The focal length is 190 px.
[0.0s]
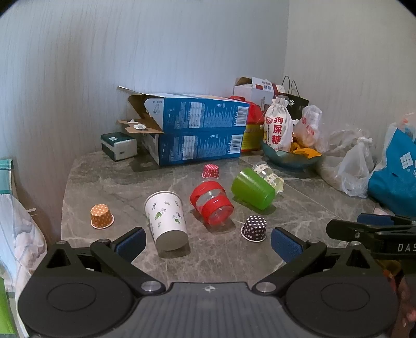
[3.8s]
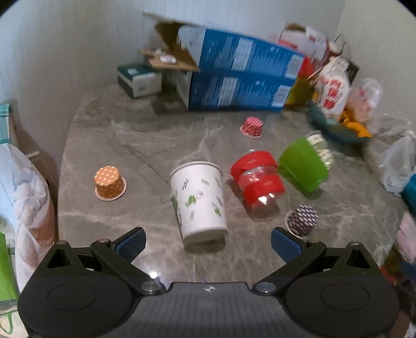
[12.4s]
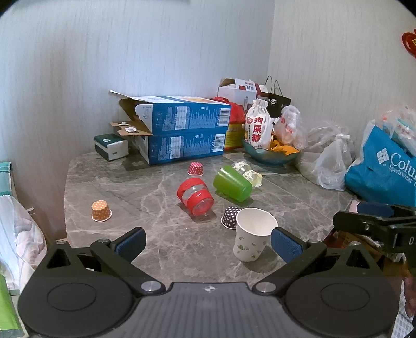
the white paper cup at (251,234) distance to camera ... 282 millimetres.
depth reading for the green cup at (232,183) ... 474 millimetres.
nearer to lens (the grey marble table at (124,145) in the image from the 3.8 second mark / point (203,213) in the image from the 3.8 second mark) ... Point (203,213) in the image from the 3.8 second mark.
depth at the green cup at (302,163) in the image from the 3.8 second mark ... 300 millimetres.
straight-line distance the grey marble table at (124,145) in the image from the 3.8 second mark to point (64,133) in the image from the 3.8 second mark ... 432 millimetres.
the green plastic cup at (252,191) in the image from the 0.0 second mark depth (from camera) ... 408 millimetres.
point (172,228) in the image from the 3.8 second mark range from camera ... 241 millimetres.
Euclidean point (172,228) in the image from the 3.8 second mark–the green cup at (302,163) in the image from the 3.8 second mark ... 232 millimetres.
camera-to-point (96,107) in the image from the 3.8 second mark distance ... 401 millimetres.
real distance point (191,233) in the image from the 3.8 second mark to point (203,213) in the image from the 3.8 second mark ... 25 millimetres.
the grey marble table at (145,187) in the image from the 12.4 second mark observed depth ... 503 millimetres.
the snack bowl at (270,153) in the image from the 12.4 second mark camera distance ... 657 millimetres.
